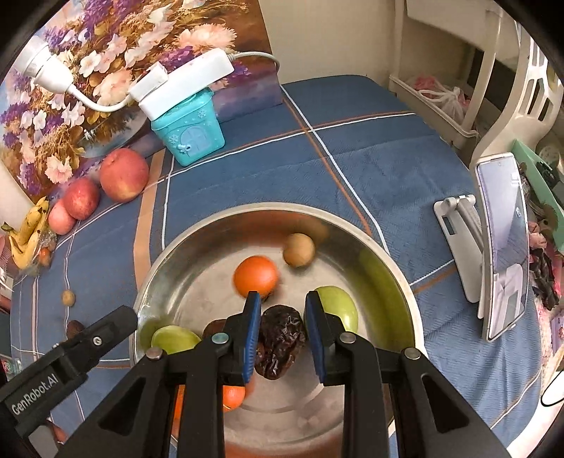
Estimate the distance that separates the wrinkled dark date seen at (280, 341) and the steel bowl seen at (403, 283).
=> Just about 9.3 cm.
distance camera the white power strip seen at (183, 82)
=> Estimated at 17.1 cm.
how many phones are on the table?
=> There is one phone on the table.
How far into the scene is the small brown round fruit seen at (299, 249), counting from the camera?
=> The small brown round fruit seen at (299, 249) sits about 16.5 cm away.
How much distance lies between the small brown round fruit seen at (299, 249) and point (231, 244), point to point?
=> That's roughly 6.3 cm.
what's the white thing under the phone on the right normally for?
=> It's a stand for holding a phone upright.
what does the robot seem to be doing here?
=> picking up or placing fruit in a bowl
